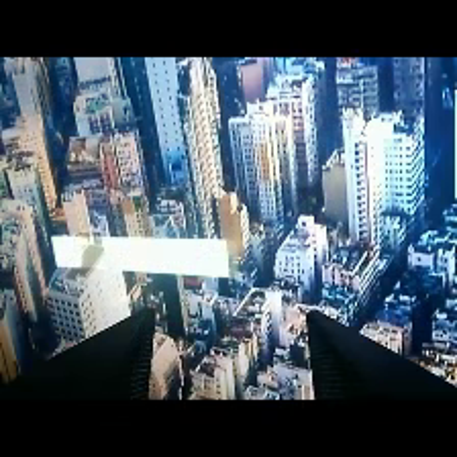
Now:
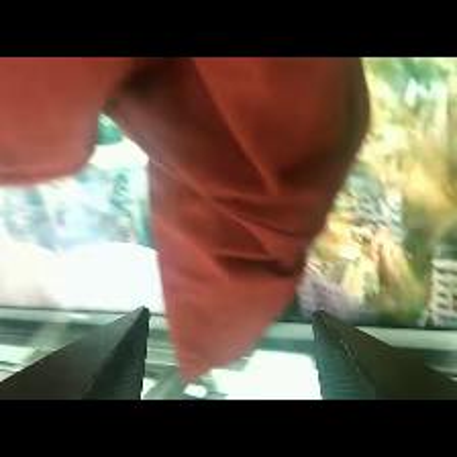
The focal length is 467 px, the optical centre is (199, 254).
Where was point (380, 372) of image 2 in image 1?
on the gripper
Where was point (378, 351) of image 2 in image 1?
on the gripper
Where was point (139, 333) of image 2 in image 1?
on the gripper
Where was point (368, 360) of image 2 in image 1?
on the gripper
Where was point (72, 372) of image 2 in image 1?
on the gripper
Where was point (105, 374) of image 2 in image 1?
on the gripper
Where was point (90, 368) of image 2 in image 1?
on the gripper
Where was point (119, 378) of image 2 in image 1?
on the gripper
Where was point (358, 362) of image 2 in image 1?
on the gripper
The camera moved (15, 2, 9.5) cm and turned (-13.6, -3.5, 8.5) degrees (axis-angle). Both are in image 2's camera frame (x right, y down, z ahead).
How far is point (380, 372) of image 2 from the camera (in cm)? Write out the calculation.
Match in image 1: it moves with the camera, so can't triangulate
Depth ≈ 11.7 cm
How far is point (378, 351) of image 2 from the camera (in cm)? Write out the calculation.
Match in image 1: it moves with the camera, so can't triangulate
Depth ≈ 12.8 cm
